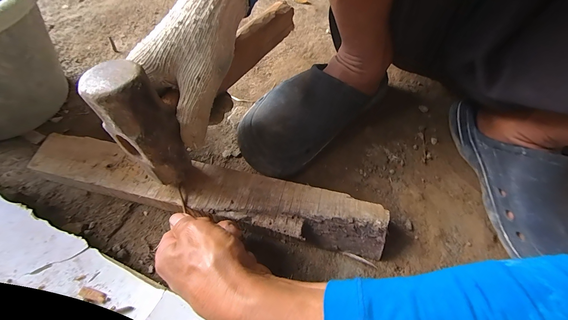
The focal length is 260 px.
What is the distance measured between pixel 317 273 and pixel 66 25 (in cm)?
64.2

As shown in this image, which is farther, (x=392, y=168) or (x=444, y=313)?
(x=392, y=168)

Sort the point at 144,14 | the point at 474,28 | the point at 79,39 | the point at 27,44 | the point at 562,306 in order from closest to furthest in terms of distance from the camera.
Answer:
1. the point at 562,306
2. the point at 474,28
3. the point at 27,44
4. the point at 79,39
5. the point at 144,14

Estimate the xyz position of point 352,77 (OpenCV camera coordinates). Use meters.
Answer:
(0.086, -0.104, 0.330)

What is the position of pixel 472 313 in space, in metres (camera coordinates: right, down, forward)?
(0.096, 0.078, 0.133)

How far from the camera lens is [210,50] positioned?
22.5 cm

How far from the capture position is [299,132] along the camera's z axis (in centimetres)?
32.2

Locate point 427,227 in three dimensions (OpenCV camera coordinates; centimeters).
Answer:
(16.6, 7.9, 30.3)

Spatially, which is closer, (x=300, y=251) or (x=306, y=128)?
(x=300, y=251)

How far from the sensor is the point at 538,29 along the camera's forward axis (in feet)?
0.756

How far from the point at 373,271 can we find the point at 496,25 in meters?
0.264

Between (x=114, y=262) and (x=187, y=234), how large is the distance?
0.354 ft

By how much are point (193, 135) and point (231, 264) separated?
120 millimetres

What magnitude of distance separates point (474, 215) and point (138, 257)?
1.286 ft

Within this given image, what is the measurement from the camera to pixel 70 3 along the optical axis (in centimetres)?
57.0

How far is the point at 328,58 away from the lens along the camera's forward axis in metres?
0.488

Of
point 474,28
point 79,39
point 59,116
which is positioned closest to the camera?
point 474,28

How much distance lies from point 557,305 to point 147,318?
27.7 centimetres

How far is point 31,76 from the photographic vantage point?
31.8 centimetres

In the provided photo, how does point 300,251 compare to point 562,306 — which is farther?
point 300,251

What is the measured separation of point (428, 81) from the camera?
461mm

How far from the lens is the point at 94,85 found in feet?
0.582

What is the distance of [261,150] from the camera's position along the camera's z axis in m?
0.308
